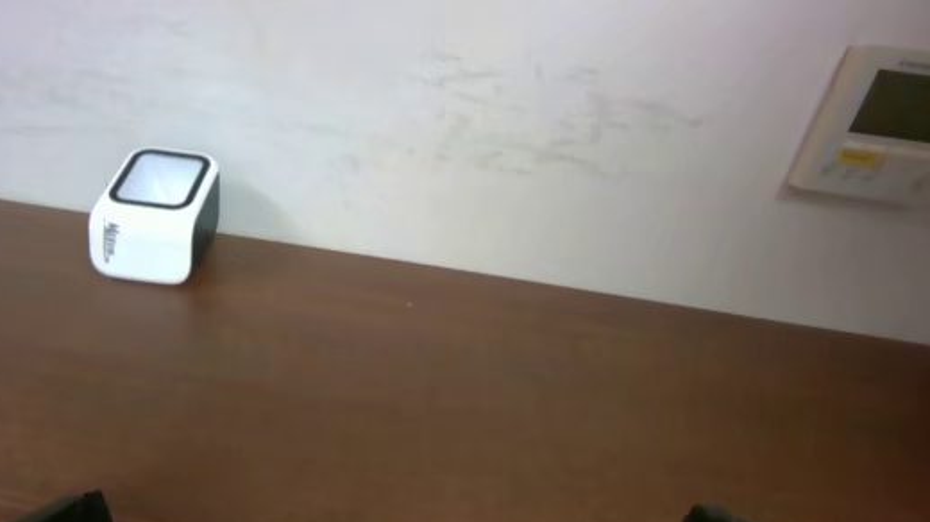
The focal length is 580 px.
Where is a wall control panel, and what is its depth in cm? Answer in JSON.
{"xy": [889, 122], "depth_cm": 50.8}
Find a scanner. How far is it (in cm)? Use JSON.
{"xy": [154, 217], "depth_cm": 49.7}
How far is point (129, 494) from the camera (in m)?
0.31
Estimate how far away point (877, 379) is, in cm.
53.9
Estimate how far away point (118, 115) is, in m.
0.59
